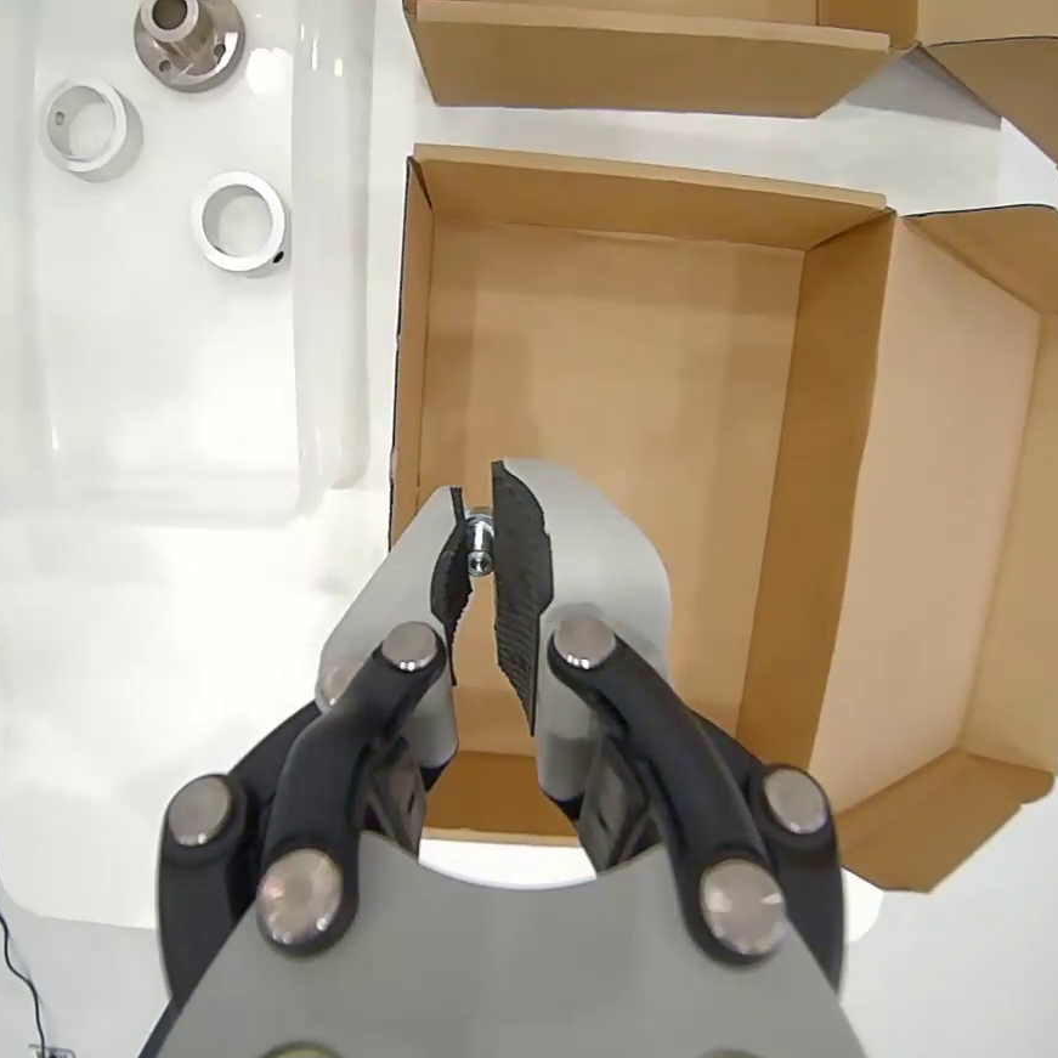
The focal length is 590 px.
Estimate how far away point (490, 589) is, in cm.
33.6
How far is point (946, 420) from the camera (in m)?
0.314
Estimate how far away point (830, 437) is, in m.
0.287
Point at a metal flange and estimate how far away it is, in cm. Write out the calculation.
Pixel: (192, 27)
Edge pixels: (135, 35), (245, 35)
Size in pixels = 245 - 135 = 110 px
Physical size ~ 5.5 cm
Depth = focal length * physical size / size in pixels = 590 * 5.5 / 110 = 29.5 cm
